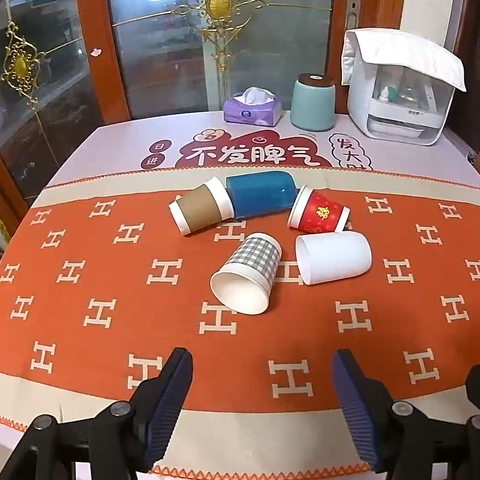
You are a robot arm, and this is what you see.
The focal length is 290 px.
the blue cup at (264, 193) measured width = 0.07 m
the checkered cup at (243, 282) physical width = 0.06 m
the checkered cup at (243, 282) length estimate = 0.11 m
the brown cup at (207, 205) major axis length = 0.09 m
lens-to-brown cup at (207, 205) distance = 0.42 m
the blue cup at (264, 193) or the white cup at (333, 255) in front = the white cup
